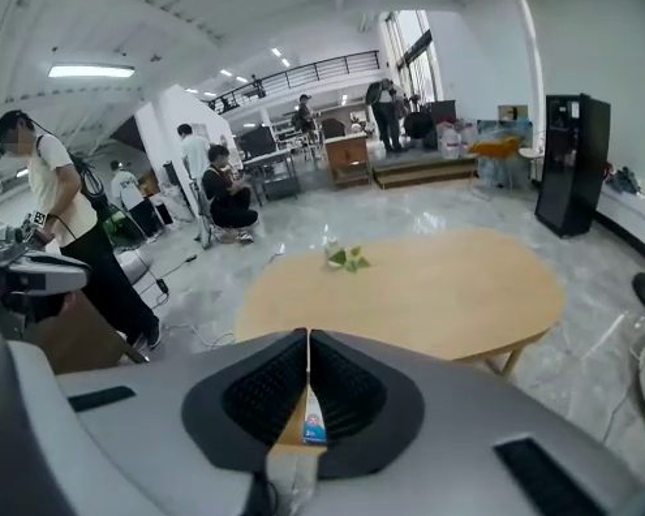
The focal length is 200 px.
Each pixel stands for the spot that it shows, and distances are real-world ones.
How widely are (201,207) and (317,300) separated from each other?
2078 millimetres

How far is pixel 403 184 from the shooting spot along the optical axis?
99.07 inches

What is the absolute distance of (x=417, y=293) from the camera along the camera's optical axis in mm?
515

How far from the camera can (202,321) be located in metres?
1.248

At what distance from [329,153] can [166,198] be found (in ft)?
10.265

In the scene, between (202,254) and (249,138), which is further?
(249,138)

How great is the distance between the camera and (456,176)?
2.396 meters

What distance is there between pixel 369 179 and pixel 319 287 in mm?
2757

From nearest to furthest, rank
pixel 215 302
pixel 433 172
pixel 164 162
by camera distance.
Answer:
pixel 215 302 → pixel 433 172 → pixel 164 162

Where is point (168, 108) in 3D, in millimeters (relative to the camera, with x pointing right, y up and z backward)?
(-2933, 2782, -2476)

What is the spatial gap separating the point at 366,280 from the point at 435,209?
170.6 centimetres

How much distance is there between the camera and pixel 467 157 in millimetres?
2483

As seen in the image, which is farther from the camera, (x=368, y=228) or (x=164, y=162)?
(x=164, y=162)

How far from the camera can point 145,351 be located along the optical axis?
41.16 inches

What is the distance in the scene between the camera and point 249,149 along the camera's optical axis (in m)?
3.237

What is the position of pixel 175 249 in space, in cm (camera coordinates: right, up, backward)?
(-215.6, 8.0, -245.8)

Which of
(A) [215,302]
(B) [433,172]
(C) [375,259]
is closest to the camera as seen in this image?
(C) [375,259]

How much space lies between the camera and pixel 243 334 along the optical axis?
1.702 feet

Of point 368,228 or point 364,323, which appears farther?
point 368,228

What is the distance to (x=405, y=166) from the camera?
8.655ft

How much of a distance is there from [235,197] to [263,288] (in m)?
1.945

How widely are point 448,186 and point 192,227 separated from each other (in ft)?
13.699

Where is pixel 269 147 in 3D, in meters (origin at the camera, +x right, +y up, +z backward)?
(-0.987, 2.038, -3.223)
